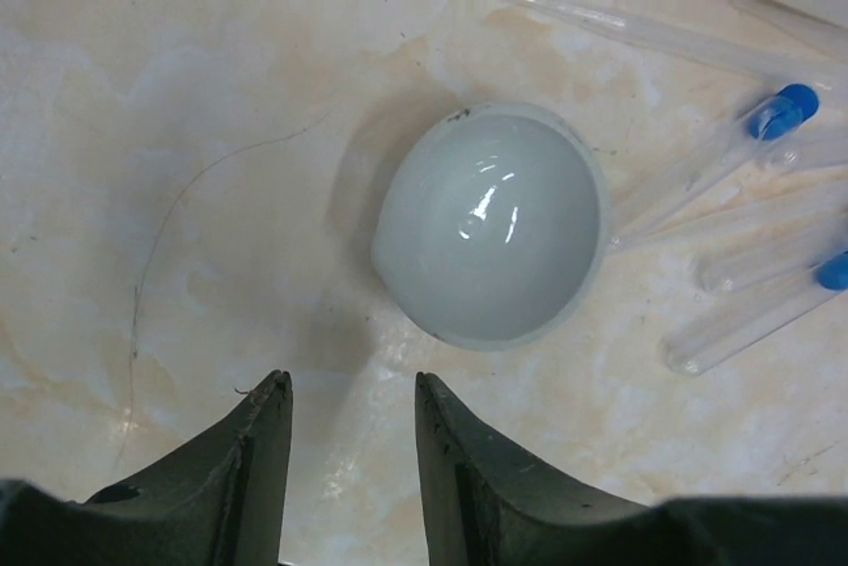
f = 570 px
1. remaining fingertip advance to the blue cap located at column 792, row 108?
81 millimetres
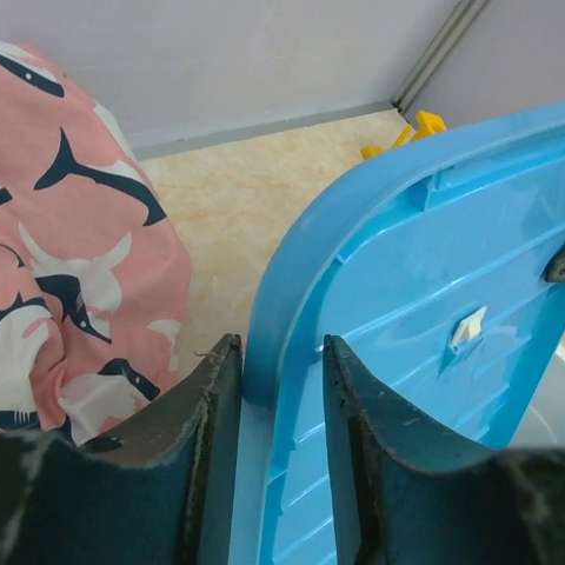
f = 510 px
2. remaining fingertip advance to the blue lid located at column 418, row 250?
30 millimetres
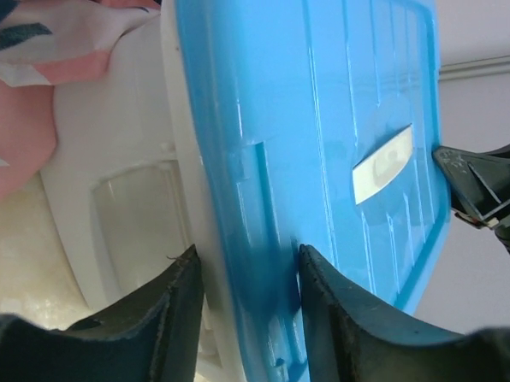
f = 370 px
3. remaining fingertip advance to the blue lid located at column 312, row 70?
65 millimetres
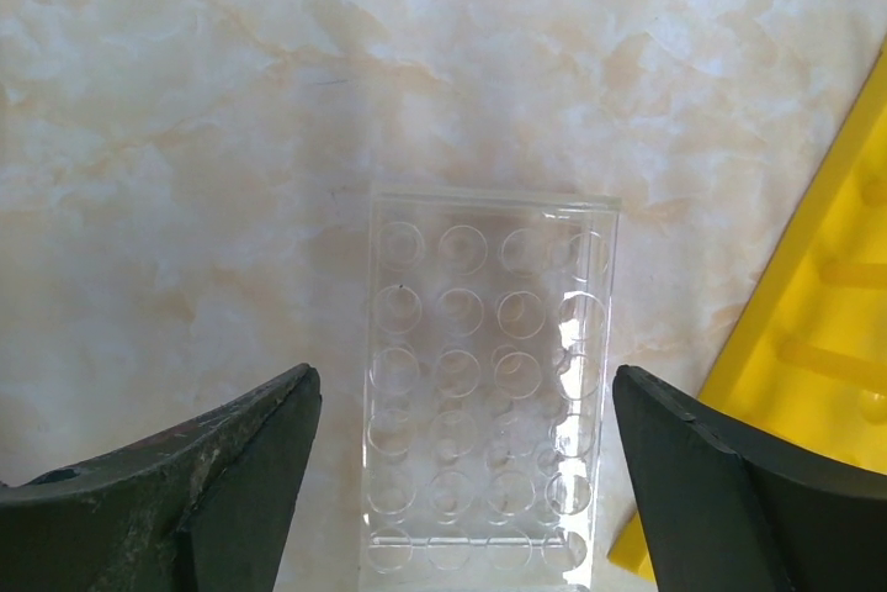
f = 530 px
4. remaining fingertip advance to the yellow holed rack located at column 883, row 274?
32 millimetres
